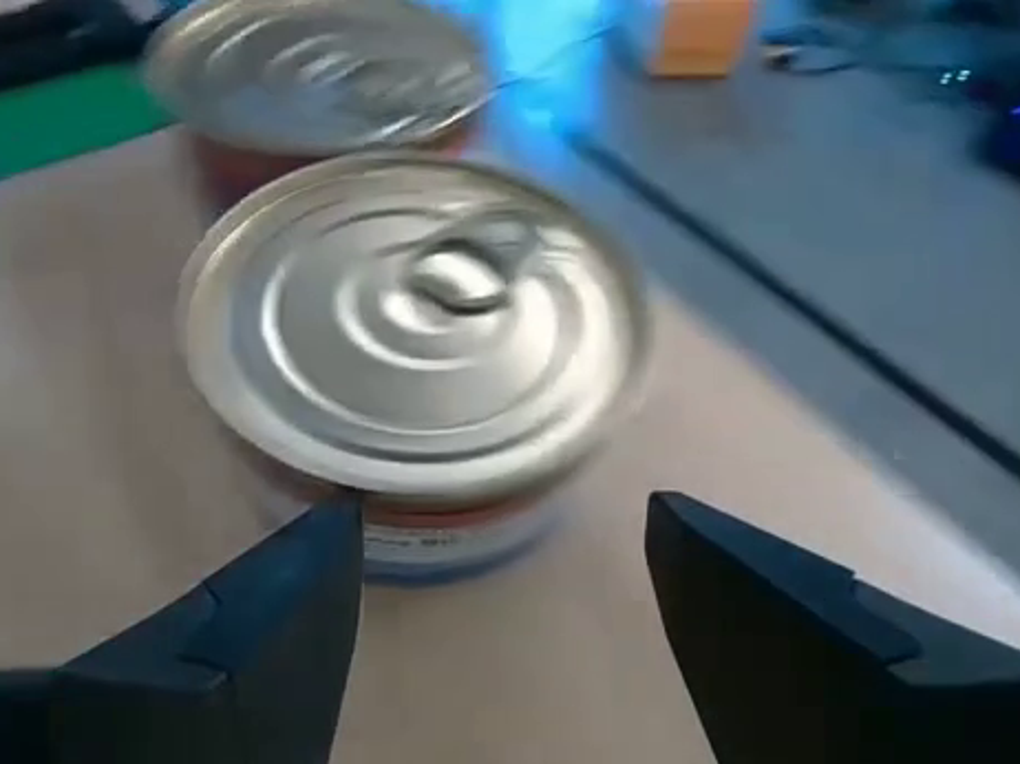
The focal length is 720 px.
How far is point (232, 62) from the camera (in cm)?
17.3
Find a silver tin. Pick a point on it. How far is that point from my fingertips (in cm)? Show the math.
Where the fingertips would meet: at (519, 523), depth: about 10.9 cm
Silver tin: at (319, 78), depth: about 17.3 cm
Ahead = object depth - fingertip depth = 17.3 - 10.9 = 6.4 cm
Right of the fingertips: about -4.2 cm
Down from the fingertips: about -9.7 cm
Total distance = sqrt(ahead^2 + right^2 + down^2) = sqrt(6.4^2 + (-4.2)^2 + (-9.7)^2) = 12.4 cm
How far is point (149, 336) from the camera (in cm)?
17.6
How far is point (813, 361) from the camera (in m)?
1.38
